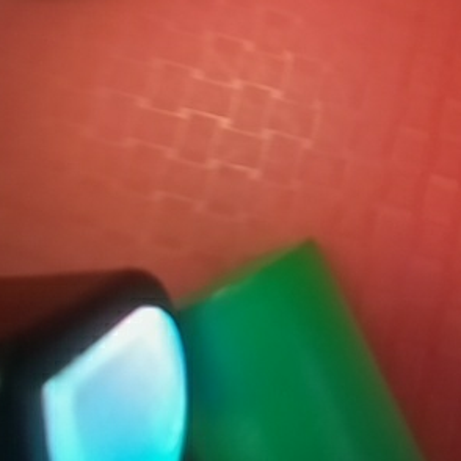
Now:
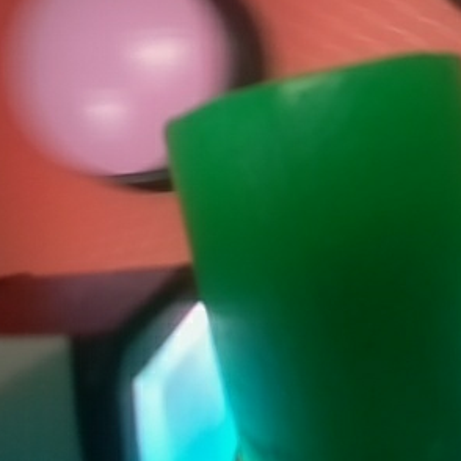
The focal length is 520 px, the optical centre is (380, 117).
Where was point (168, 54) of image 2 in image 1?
out of view
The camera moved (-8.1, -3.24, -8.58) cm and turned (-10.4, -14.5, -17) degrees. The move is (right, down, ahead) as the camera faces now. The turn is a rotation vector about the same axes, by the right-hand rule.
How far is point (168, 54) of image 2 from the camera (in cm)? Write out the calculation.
In image 1: out of view, so can't triangulate
Depth by eye ~ 17.2 cm
